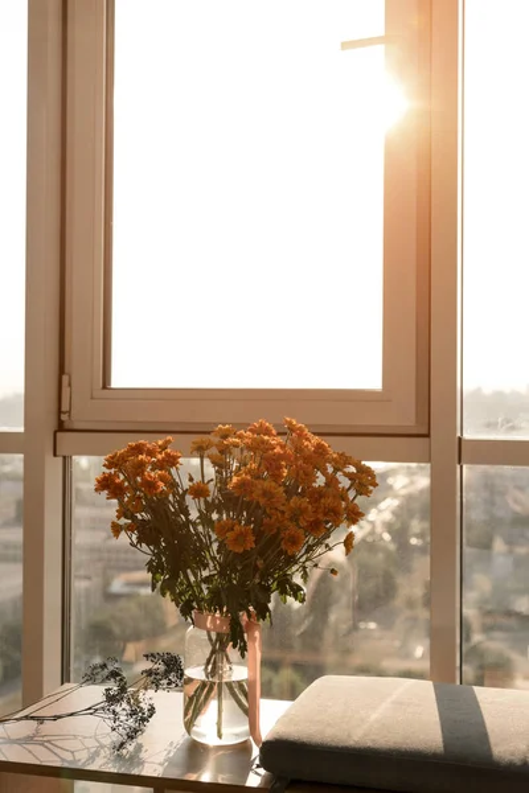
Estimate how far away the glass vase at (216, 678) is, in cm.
140.1
